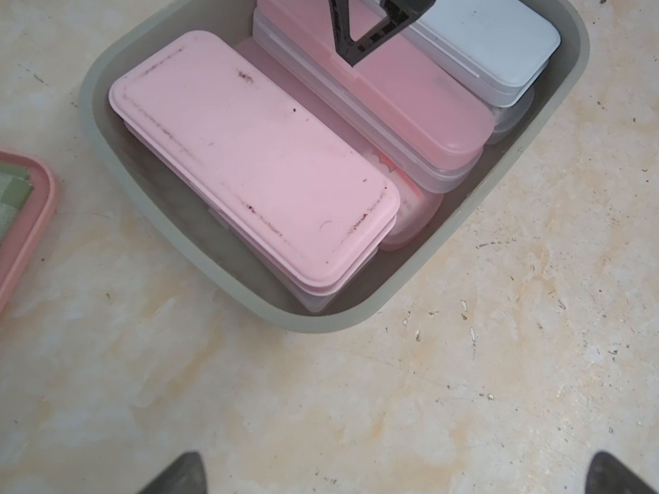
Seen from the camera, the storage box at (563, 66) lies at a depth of 30.2 centimetres.
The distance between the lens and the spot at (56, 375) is 29.0 centimetres.
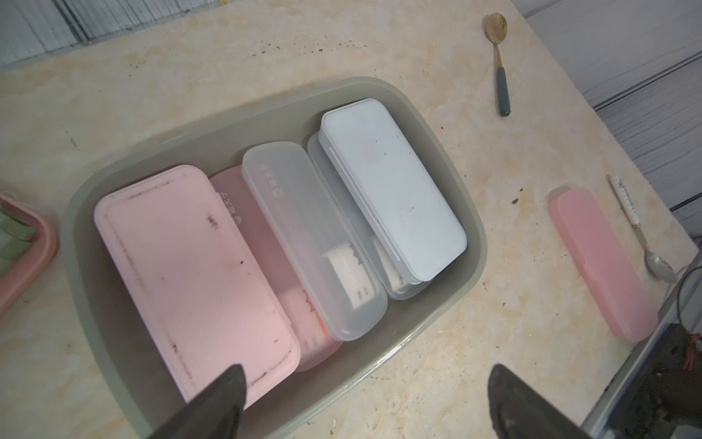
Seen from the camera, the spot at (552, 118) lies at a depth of 42.2 centimetres.
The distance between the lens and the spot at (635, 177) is 43.7 centimetres.
